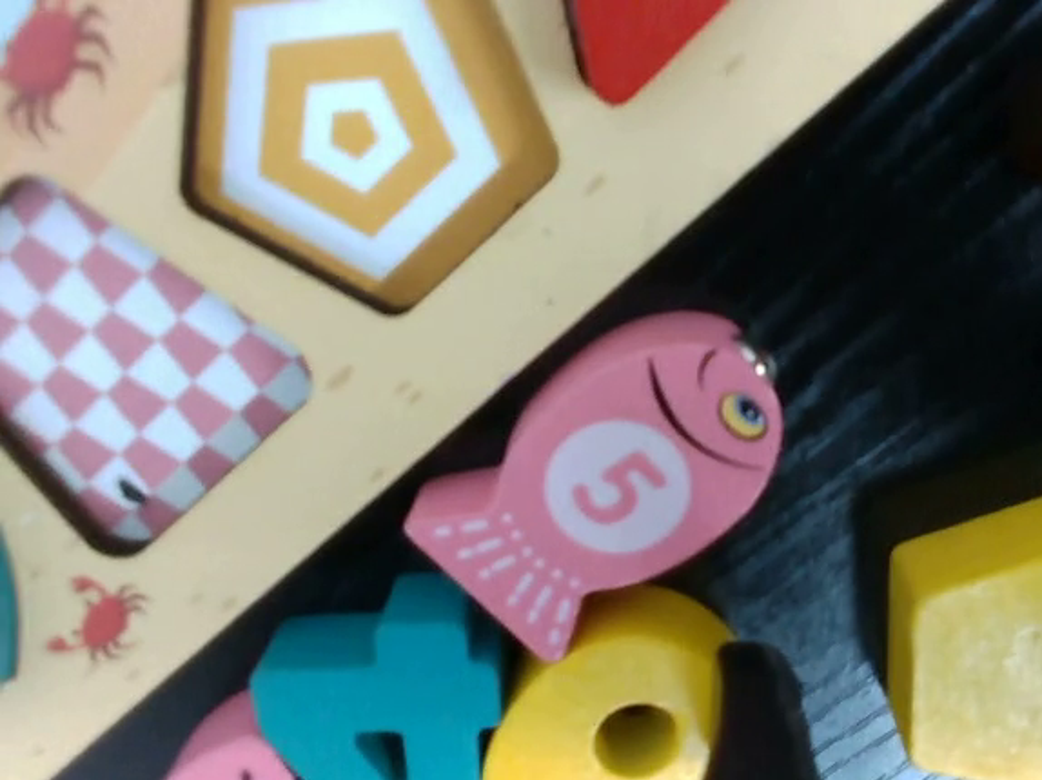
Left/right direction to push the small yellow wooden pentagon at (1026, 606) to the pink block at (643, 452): left.
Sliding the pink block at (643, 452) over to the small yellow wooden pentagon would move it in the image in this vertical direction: down.
